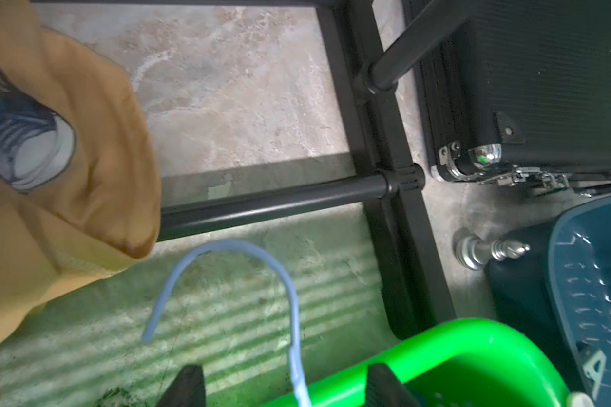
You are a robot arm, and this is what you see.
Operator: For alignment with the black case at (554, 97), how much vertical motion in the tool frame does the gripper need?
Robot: Up 2.8 centimetres
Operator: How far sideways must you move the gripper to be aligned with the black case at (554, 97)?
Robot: Right 23.0 centimetres
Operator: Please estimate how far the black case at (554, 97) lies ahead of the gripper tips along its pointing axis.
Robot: About 21.9 centimetres
